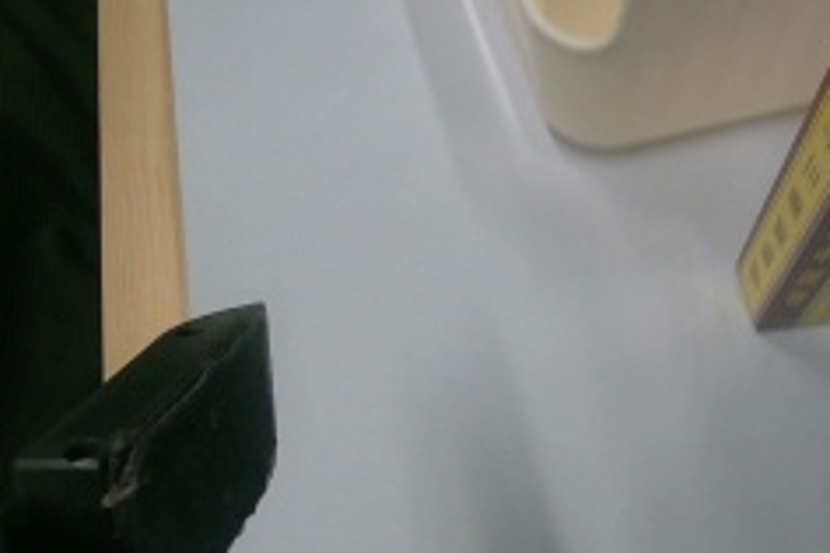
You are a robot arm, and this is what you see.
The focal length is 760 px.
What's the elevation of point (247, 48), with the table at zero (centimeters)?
0.0
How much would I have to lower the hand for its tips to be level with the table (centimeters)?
9.5
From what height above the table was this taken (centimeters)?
19.8
